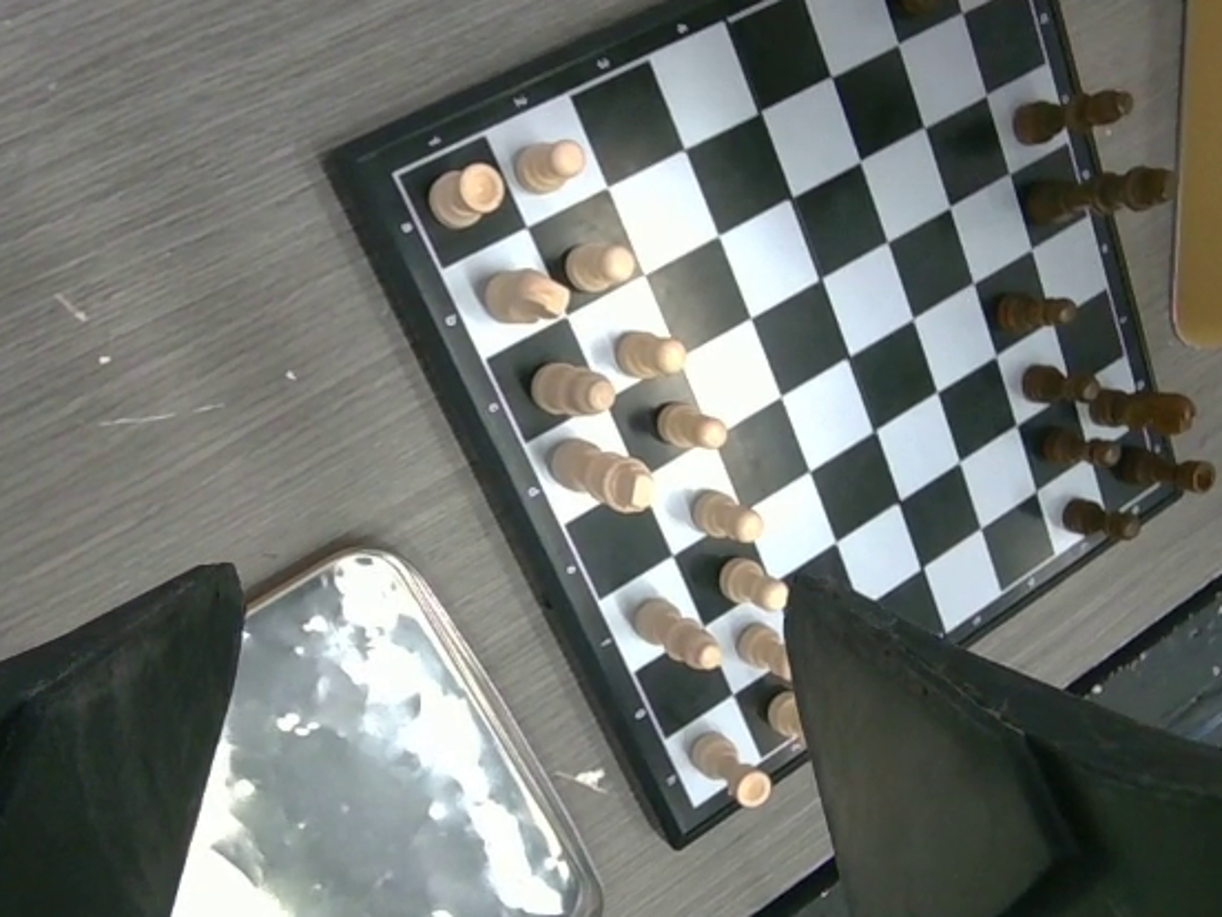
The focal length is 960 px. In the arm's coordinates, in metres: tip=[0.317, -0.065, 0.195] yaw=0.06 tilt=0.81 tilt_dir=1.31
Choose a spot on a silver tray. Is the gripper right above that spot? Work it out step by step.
Silver tray: at (386, 878)
Where the gripper would land: (347, 468)
Error right in the image ~ 0.010 m
Error up in the image ~ -0.149 m
Image right, in the arm's axes = (cos(yaw), sin(yaw)) = (cos(0.06), sin(0.06)) = (0.998, 0.060)
Image up, in the arm's axes = (-sin(yaw), cos(yaw)) = (-0.060, 0.998)
Move = error right * image right + error up * image up = 0.010 * (0.998, 0.060) + (-0.149) * (-0.060, 0.998) = (0.019, -0.148) m
Goal = tip + move = (0.317, -0.065) + (0.019, -0.148) = (0.336, -0.213) m
Length of the move = sqrt(0.019**2 + (-0.148)**2) = 0.149 m
Lined up (within 0.02 m)? 0.149 >= 0.02, so no
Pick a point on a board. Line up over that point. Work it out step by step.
Board: at (811, 169)
Where the gripper would land: (347, 468)
Error right in the image ~ 0.165 m
Error up in the image ~ 0.104 m
Image right, in the arm's axes = (cos(yaw), sin(yaw)) = (cos(0.06), sin(0.06)) = (0.998, 0.060)
Image up, in the arm's axes = (-sin(yaw), cos(yaw)) = (-0.060, 0.998)
Move = error right * image right + error up * image up = 0.165 * (0.998, 0.060) + 0.104 * (-0.060, 0.998) = (0.158, 0.114) m
Goal = tip + move = (0.317, -0.065) + (0.158, 0.114) = (0.475, 0.049) m
Length of the move = sqrt(0.158**2 + 0.114**2) = 0.195 m
Lined up already (within 0.02 m)? 0.195 >= 0.02, so no
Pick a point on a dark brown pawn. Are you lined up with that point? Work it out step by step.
Dark brown pawn: at (1083, 517)
Where the gripper would land: (347, 468)
Error right in the image ~ 0.304 m
Error up in the image ~ -0.029 m
Image right, in the arm's axes = (cos(yaw), sin(yaw)) = (cos(0.06), sin(0.06)) = (0.998, 0.060)
Image up, in the arm's axes = (-sin(yaw), cos(yaw)) = (-0.060, 0.998)
Move = error right * image right + error up * image up = 0.304 * (0.998, 0.060) + (-0.029) * (-0.060, 0.998) = (0.305, -0.011) m
Goal = tip + move = (0.317, -0.065) + (0.305, -0.011) = (0.622, -0.076) m
Length of the move = sqrt(0.305**2 + (-0.011)**2) = 0.305 m
Lined up (within 0.02 m)? 0.305 >= 0.02, so no
